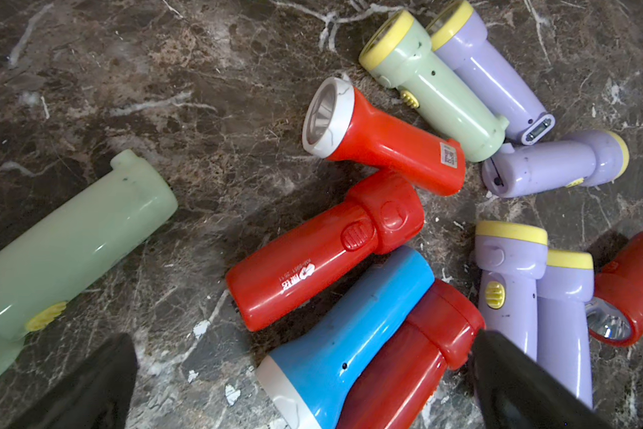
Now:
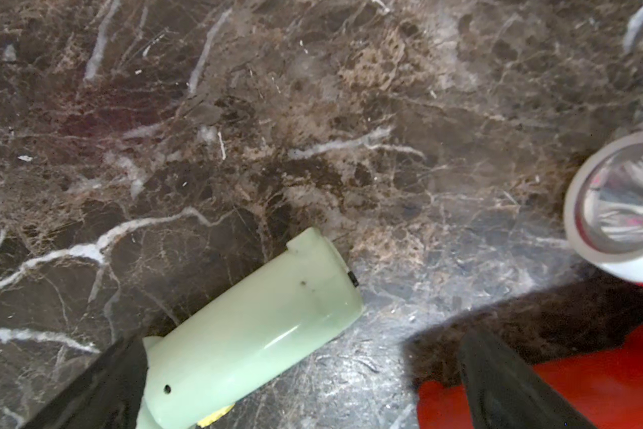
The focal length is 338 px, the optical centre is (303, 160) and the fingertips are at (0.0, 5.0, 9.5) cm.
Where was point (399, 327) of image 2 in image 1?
[211, 232]
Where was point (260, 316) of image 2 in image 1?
[92, 218]
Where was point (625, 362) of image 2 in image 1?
[338, 207]
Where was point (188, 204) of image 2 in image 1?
[8, 159]
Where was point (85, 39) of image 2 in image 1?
out of view
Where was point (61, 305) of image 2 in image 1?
out of view
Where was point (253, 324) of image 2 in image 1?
[86, 227]
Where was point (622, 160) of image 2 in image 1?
[321, 98]
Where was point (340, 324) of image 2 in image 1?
[161, 212]
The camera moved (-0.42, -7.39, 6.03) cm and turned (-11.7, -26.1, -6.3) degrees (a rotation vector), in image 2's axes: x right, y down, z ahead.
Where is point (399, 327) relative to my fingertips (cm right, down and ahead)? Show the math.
In image 1: (211, 232)
Lens distortion: small
Without the rotation = (211, 232) rotated by (11.7, 26.1, 6.3) degrees = (365, 159)
Disparity in y = 159 - 327 = -168 px
Pixels from centre = 159 - 160 = -1 px
Depth = (focal length * move down - pixels from centre * move ahead) / disparity = (338 * (-7.39) - (-1) * 6.03) / (-168) = (-2497.82 - (-6.03)) / (-168) = -2491.79 / (-168) = 14.8 cm
Right of the camera ≈ 4.2 cm
Down from the camera ≈ 6.8 cm
From the fingertips = (right, down, depth) - fingertips = (4.2, 6.8, 14.8) - (0.0, 5.0, 9.5) = (4.2, 1.8, 5.3) cm
Would the fingertips close on that exact spot? no
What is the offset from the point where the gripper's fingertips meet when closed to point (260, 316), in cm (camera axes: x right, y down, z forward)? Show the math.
In image 1: (92, 218)
Lens distortion: small
Without the rotation = (92, 218) rotated by (11.7, 26.1, 6.3) degrees = (269, 132)
Disparity in y = 132 - 316 = -184 px
Pixels from centre = 132 - 160 = -28 px
Depth = (focal length * move down - pixels from centre * move ahead) / disparity = (338 * (-7.39) - (-28) * 6.03) / (-184) = (-2497.82 - (-168.84)) / (-184) = -2328.98 / (-184) = 12.7 cm
Right of the camera ≈ -1.6 cm
Down from the camera ≈ 5.5 cm
From the fingertips = (right, down, depth) - fingertips = (-1.6, 5.5, 12.7) - (0.0, 5.0, 9.5) = (-1.6, 0.5, 3.2) cm
Would the fingertips close on that exact spot? no
